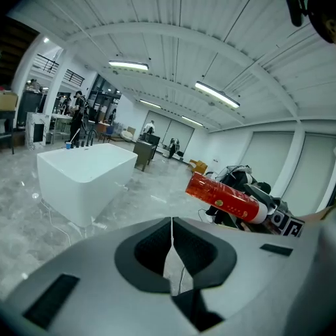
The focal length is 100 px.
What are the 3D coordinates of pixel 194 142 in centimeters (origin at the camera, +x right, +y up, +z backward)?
(147.7, 145.3, -534.3)

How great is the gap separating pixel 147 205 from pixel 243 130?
3.97m

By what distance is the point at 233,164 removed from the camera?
2.99m

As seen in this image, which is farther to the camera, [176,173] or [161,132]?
[161,132]

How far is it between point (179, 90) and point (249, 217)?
349.1 centimetres

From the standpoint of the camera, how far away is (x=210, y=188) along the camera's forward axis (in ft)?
0.64

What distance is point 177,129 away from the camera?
5.22 meters

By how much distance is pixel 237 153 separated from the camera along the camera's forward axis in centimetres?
296.1

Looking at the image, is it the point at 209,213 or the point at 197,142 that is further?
the point at 197,142

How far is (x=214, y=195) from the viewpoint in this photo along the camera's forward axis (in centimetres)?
19.1

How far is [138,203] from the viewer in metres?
1.49

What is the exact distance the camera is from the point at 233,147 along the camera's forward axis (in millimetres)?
3314

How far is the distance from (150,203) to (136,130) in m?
4.99

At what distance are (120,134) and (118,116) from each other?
1.10 m

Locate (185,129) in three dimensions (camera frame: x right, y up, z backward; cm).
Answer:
(94.4, 210.8, -519.4)

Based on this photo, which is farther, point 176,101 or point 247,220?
point 176,101

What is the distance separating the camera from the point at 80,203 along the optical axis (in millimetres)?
665

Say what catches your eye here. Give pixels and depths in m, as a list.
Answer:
- red bottle [227, 197]: 0.183 m
